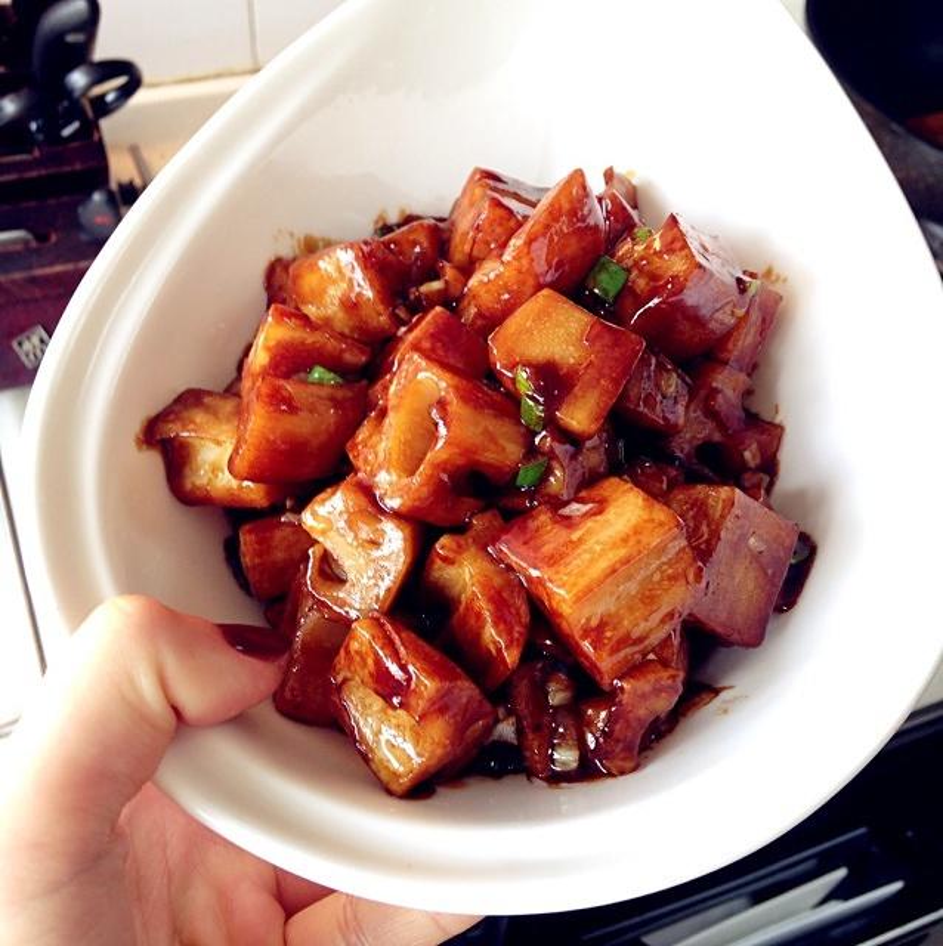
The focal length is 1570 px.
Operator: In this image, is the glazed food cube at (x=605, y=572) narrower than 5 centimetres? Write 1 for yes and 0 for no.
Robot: 1
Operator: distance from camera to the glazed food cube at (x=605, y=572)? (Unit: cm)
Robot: 25.5 centimetres.
